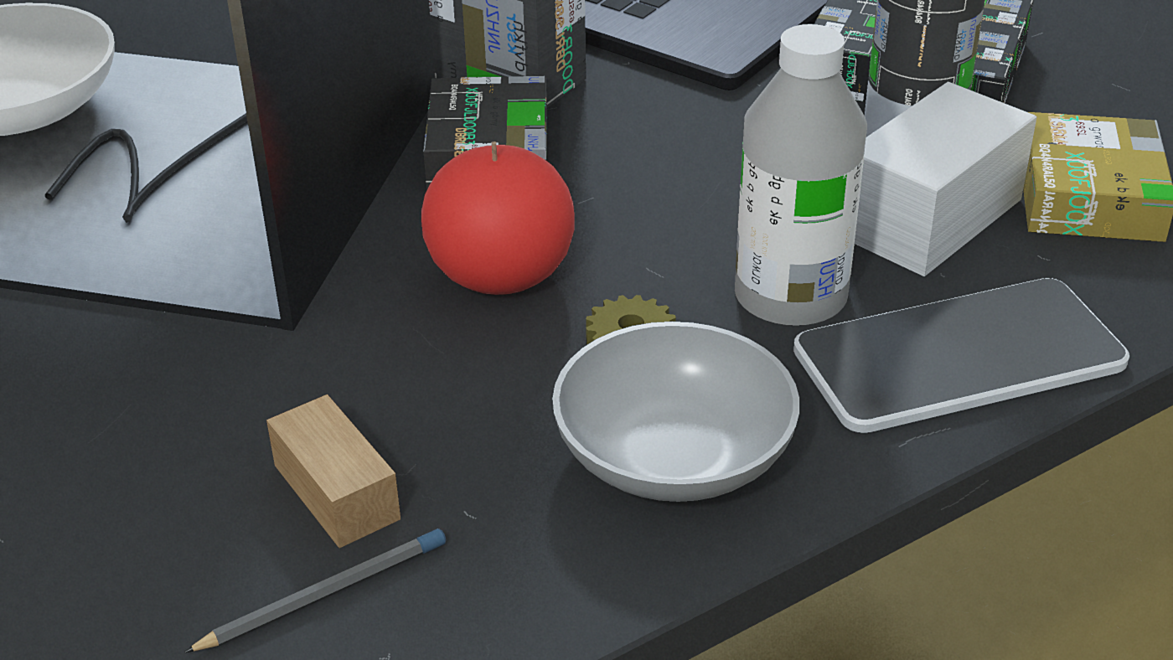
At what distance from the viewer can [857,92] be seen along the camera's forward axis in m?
1.003

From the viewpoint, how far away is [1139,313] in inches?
32.85

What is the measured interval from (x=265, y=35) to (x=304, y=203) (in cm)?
10.5

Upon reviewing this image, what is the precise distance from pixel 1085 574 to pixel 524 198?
0.901 meters

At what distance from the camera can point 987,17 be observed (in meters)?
1.022

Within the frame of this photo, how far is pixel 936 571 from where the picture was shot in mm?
1502

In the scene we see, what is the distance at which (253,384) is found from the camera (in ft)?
2.620

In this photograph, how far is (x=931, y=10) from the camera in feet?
2.903

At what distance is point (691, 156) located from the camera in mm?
959

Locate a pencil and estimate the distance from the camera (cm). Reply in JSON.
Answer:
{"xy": [320, 590], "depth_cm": 68.2}

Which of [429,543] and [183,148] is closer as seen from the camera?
[429,543]

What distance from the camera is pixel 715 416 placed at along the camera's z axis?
76.9cm

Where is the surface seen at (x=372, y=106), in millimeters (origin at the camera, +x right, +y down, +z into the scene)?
(-121, -126, 902)

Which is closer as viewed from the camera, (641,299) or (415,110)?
(641,299)

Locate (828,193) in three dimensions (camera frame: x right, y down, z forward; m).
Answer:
(0.118, -0.067, 0.781)

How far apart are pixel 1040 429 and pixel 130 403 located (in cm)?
44.3

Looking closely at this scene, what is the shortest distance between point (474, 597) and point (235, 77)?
1.555 feet

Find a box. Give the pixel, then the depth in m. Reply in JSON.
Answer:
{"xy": [483, 116], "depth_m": 0.943}

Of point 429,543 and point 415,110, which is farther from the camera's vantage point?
point 415,110
